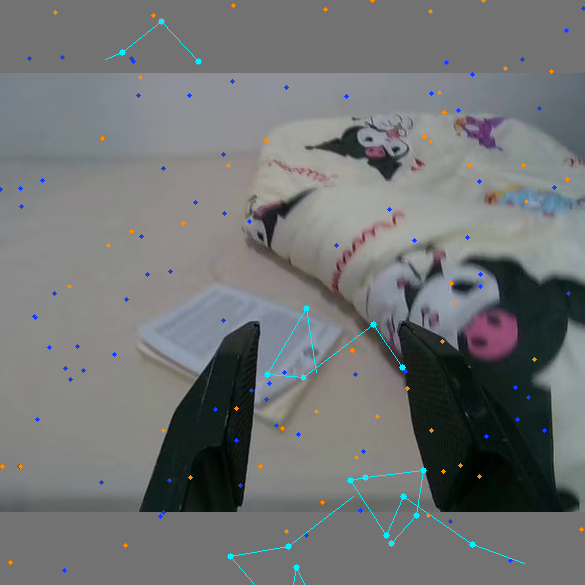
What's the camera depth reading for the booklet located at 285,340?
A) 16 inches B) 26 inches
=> A) 16 inches
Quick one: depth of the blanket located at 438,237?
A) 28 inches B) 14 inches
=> B) 14 inches
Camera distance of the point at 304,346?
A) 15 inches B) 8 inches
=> A) 15 inches
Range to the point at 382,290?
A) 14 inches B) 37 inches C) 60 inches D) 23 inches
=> A) 14 inches
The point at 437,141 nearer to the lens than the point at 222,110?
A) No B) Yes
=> B) Yes
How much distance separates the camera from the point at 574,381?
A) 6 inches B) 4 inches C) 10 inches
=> C) 10 inches
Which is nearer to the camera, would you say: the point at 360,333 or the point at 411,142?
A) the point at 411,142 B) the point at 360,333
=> B) the point at 360,333
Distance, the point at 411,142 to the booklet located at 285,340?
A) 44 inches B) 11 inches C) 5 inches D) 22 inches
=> D) 22 inches
